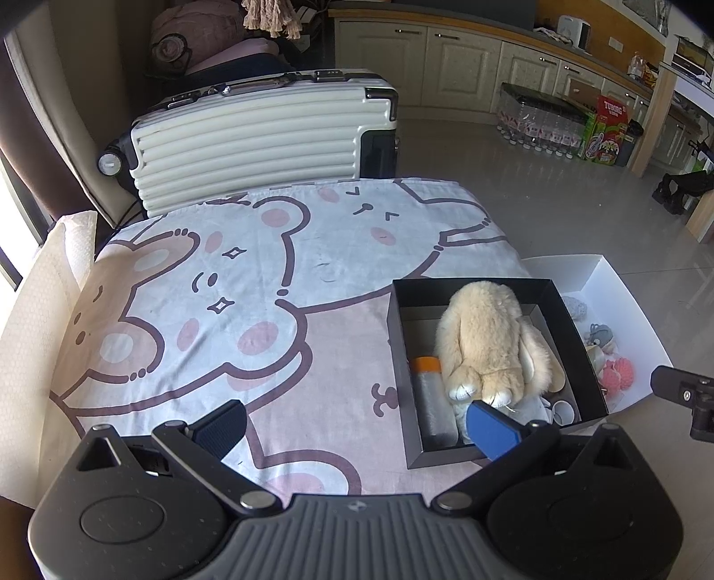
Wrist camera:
[request] Measure how far the spot at <531, 134> and the spot at <562, 163> are from each other. [inches]
[reply] approx. 7.6 in
[request] Let me know the depth of the spot at <562, 163>. [inches]
[reply] approx. 44.5 in
[request] Measure how far the spot at <411, 131> and the spot at <410, 162> are from each other. [inches]
[reply] approx. 11.9 in
[request] Tell me how far into the scene the spot at <411, 131> sits, measured from the camera. [inches]
[reply] approx. 46.0 in
[request] How far is the spot at <533, 108> from where the picture was taken (inches)?
[reply] approx. 39.1 in
